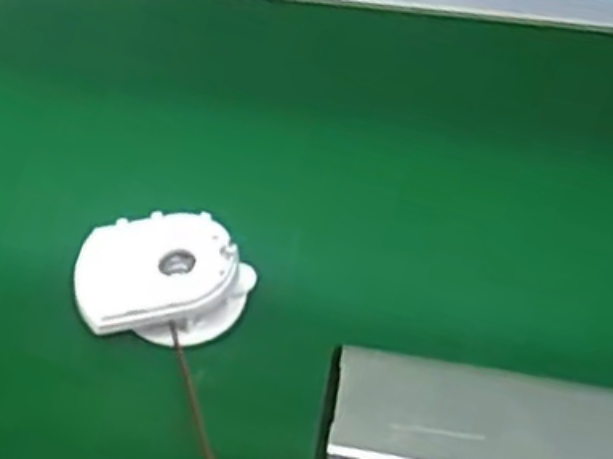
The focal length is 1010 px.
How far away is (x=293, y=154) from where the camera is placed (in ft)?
2.52

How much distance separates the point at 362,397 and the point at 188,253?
0.716 ft

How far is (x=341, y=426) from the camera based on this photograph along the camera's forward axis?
29.6 centimetres

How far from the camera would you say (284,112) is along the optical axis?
2.522 feet

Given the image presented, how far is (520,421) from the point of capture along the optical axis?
30.0 cm

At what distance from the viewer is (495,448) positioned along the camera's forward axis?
0.29 metres

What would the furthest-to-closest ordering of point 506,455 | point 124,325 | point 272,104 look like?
point 272,104, point 124,325, point 506,455

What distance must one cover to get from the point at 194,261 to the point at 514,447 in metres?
0.24

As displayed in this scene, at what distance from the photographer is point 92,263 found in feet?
1.64

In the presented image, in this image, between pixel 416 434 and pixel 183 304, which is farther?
pixel 183 304

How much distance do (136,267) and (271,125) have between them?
289 mm

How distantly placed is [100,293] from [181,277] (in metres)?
0.04

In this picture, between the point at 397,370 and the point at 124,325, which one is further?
the point at 124,325

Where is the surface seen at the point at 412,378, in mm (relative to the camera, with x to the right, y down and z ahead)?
(31, 44, 310)

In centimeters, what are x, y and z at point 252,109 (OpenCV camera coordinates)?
(-4.1, -9.1, 76.2)

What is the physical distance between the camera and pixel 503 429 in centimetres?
29.8

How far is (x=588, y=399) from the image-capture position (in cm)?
31.0

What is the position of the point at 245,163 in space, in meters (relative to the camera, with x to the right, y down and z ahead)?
(-0.046, -0.050, 0.768)

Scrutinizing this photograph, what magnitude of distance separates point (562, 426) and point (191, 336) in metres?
0.24

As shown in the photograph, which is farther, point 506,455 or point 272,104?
point 272,104

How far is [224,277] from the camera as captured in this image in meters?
0.49

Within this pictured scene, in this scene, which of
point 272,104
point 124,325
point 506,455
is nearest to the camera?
point 506,455
